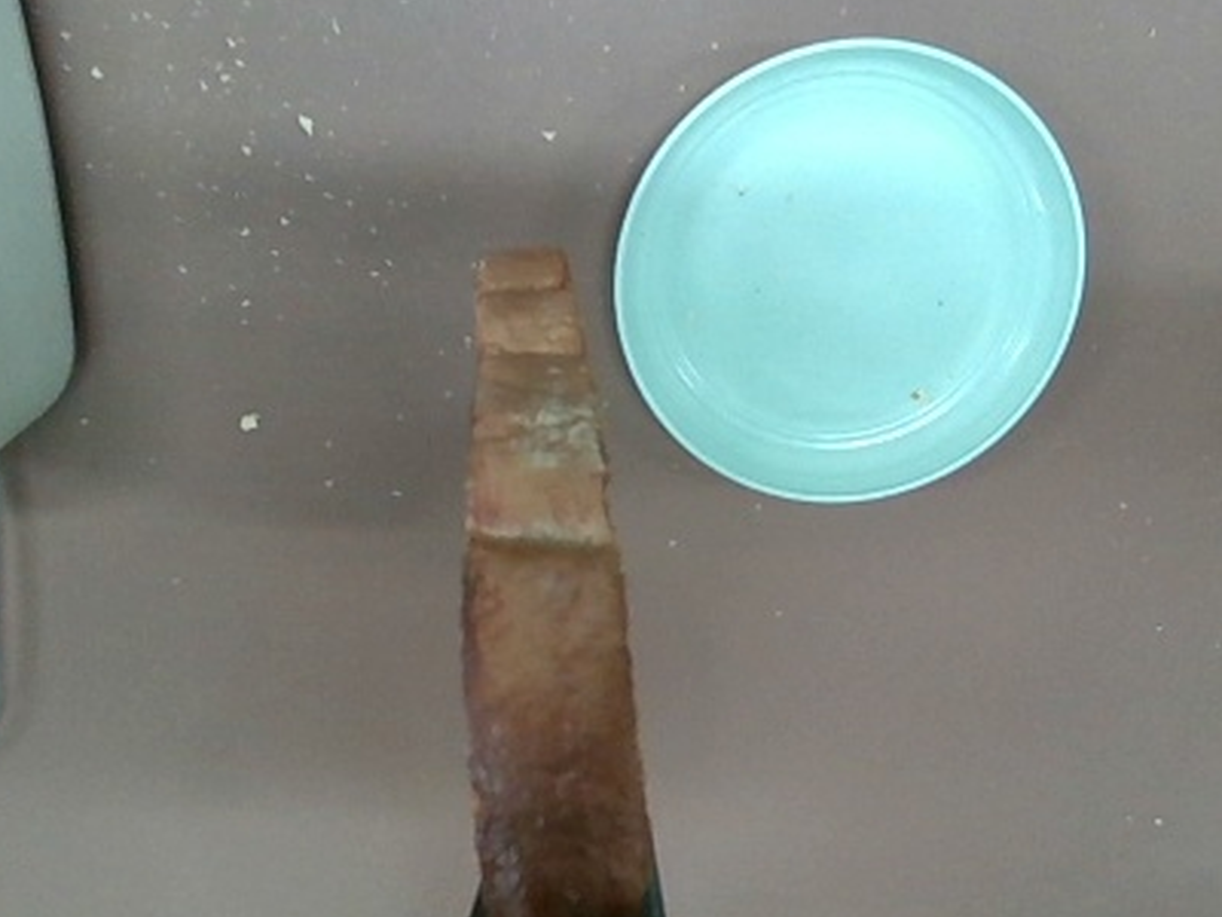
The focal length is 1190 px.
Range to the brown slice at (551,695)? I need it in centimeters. It's 11.3cm away.
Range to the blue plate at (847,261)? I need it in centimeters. It's 50.9cm away.
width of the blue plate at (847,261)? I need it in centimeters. roughly 19.9cm
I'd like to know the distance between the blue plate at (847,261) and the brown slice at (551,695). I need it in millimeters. The distance is about 419mm.
